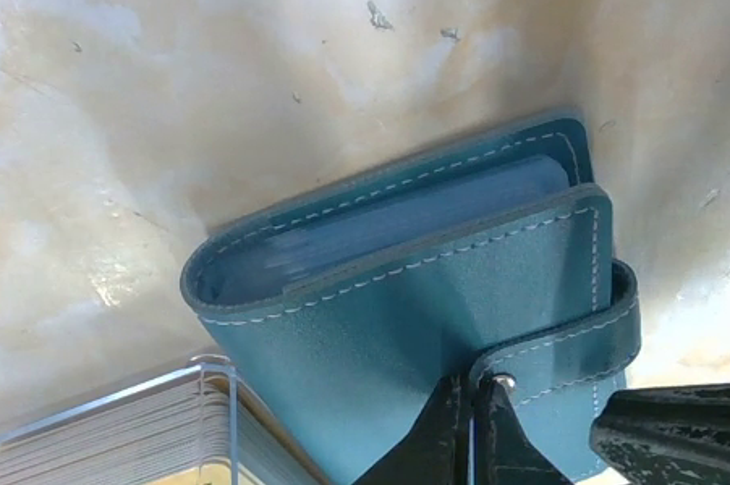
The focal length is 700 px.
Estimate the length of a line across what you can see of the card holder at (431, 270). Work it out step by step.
Physical span ≈ 7.8 cm
Edge pixels: (257, 393), (632, 274)
Span in the image = √((632 − 257)² + (393 − 274)²) = 393 px
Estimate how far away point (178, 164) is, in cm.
11.5
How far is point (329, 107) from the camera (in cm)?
11.3
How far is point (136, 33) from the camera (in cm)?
9.8
